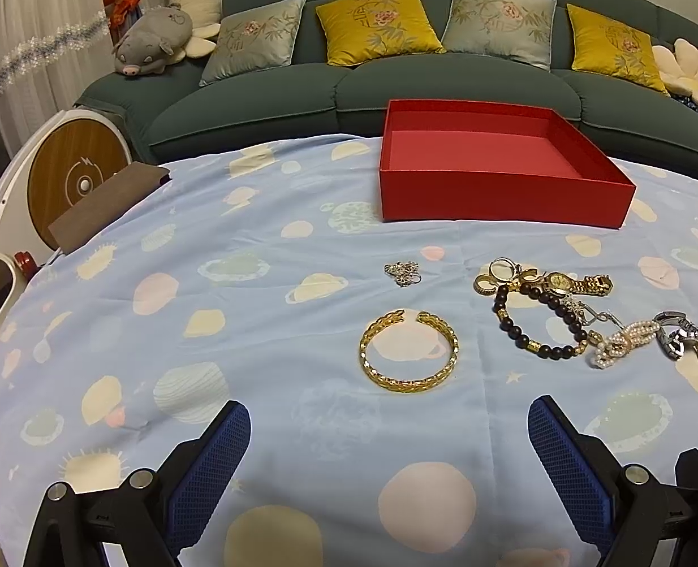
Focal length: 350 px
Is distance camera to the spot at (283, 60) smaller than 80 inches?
yes

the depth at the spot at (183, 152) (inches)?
41.3 inches

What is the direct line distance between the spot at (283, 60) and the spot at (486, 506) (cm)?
139.4 centimetres

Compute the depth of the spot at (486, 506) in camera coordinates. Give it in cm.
13.0 centimetres

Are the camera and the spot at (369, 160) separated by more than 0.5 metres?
no

